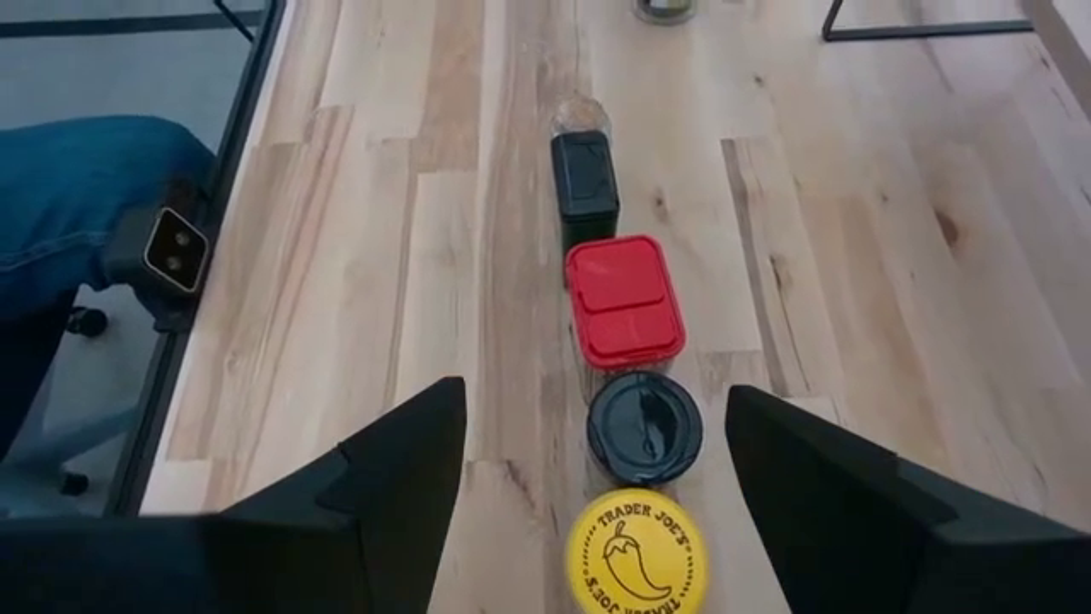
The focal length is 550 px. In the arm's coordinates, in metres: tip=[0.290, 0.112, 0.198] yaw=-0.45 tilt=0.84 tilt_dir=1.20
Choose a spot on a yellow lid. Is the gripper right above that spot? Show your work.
Yellow lid: at (638, 560)
Going straight down, the gripper lands at: (603, 490)
Gap right in the image: about 0.010 m
Gap up in the image: about -0.024 m
Image right, in the arm's axes = (cos(yaw), sin(yaw)) = (cos(-0.45), sin(-0.45)) = (0.900, -0.435)
Image up, in the arm's axes = (-sin(yaw), cos(yaw)) = (0.435, 0.900)
Move = gap right * image right + gap up * image up = 0.010 * (0.900, -0.435) + (-0.024) * (0.435, 0.900) = (-0.001, -0.026) m
Goal = tip + move = (0.290, 0.112) + (-0.001, -0.026) = (0.289, 0.086) m
Distance to move = sqrt((-0.001)^2 + (-0.026)^2) = 0.026 m
Lined up (within 0.02 m)? 0.026 >= 0.02, so no
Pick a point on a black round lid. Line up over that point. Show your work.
Black round lid: at (645, 432)
Going straight down, the gripper lands at: (603, 490)
Gap right in the image: about 0.016 m
Gap up in the image: about 0.021 m
Image right, in the arm's axes = (cos(yaw), sin(yaw)) = (cos(-0.45), sin(-0.45)) = (0.900, -0.435)
Image up, in the arm's axes = (-sin(yaw), cos(yaw)) = (0.435, 0.900)
Move = gap right * image right + gap up * image up = 0.016 * (0.900, -0.435) + 0.021 * (0.435, 0.900) = (0.024, 0.012) m
Goal = tip + move = (0.290, 0.112) + (0.024, 0.012) = (0.314, 0.124) m
Distance to move = sqrt(0.024^2 + 0.012^2) = 0.027 m
Already lined up (within 0.02 m)? 0.027 >= 0.02, so no
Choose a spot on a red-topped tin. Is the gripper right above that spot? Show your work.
Red-topped tin: at (626, 316)
Going straight down, the gripper lands at: (603, 490)
Gap right in the image: about 0.014 m
Gap up in the image: about 0.081 m
Image right, in the arm's axes = (cos(yaw), sin(yaw)) = (cos(-0.45), sin(-0.45)) = (0.900, -0.435)
Image up, in the arm's axes = (-sin(yaw), cos(yaw)) = (0.435, 0.900)
Move = gap right * image right + gap up * image up = 0.014 * (0.900, -0.435) + 0.081 * (0.435, 0.900) = (0.048, 0.067) m
Goal = tip + move = (0.290, 0.112) + (0.048, 0.067) = (0.338, 0.179) m
Distance to move = sqrt(0.048^2 + 0.067^2) = 0.082 m
Lined up (within 0.02 m)? 0.082 >= 0.02, so no
